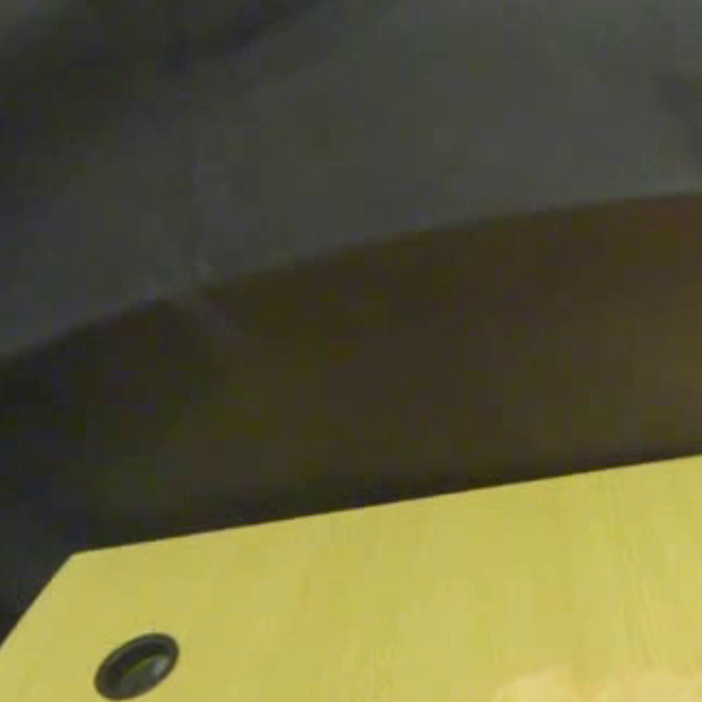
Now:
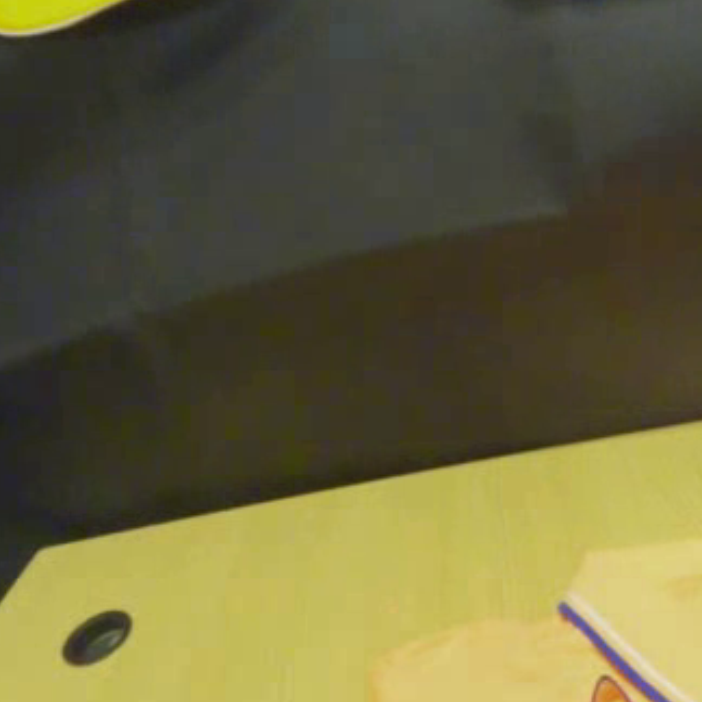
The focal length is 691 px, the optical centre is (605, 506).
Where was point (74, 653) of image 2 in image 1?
[110, 683]
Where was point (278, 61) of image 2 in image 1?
[379, 7]
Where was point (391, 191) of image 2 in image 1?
[508, 156]
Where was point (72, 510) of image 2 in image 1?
[110, 510]
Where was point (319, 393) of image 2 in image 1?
[410, 387]
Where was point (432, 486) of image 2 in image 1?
[539, 499]
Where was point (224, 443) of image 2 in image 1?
[292, 441]
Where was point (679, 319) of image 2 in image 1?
out of view
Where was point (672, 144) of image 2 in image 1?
out of view
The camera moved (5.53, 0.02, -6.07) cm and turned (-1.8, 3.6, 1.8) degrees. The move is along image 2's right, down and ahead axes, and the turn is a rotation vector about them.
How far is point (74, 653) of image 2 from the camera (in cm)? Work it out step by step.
Match in image 1: (110, 683)
Lens distortion: too large to triangulate
Estimated depth ≈ 34.6 cm
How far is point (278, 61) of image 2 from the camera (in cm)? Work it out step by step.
Match in image 1: (379, 7)
Lens distortion: too large to triangulate
Estimated depth ≈ 32.0 cm
